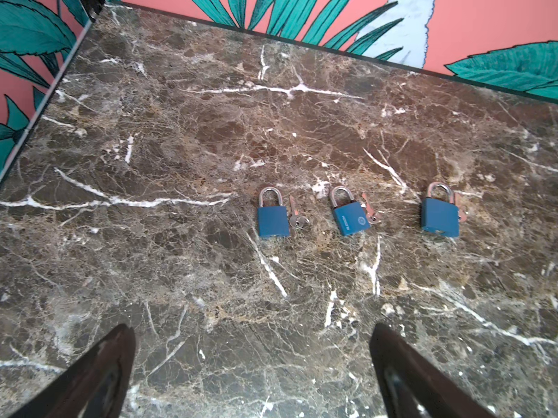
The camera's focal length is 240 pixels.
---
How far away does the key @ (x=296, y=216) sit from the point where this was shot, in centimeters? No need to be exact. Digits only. 32
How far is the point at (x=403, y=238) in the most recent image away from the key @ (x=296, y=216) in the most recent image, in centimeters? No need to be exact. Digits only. 14
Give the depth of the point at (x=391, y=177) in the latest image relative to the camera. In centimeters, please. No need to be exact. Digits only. 36
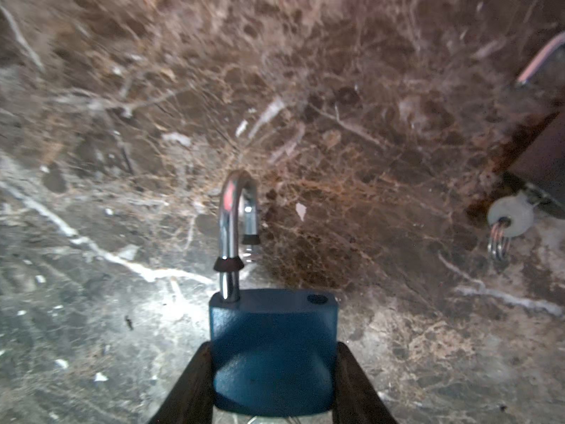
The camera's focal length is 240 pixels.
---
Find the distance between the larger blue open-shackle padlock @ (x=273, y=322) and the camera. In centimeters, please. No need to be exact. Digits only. 8
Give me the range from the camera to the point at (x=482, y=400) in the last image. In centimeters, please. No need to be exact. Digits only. 13
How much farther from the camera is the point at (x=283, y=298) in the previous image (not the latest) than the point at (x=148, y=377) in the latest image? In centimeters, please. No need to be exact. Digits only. 14
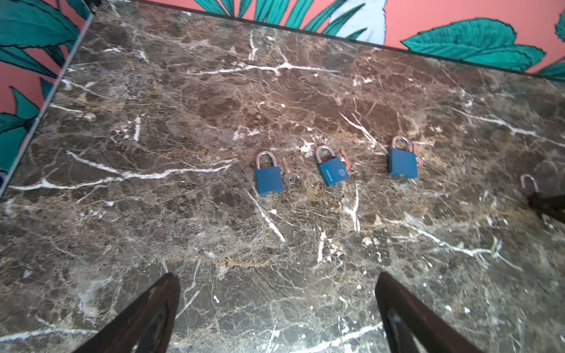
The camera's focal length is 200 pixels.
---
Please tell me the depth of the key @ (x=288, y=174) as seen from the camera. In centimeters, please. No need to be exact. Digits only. 31
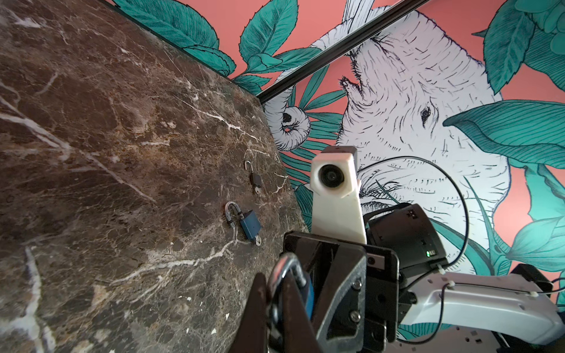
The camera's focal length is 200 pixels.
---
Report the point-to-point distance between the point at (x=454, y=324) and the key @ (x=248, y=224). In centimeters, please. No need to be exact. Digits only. 32
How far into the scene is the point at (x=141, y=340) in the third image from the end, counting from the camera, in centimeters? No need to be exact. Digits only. 14
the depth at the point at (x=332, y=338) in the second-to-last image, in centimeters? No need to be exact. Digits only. 25
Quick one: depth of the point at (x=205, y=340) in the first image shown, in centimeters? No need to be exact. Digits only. 26
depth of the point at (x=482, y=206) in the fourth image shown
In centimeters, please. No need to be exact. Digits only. 59
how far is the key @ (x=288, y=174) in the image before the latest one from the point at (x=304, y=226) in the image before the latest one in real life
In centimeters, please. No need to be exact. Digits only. 8
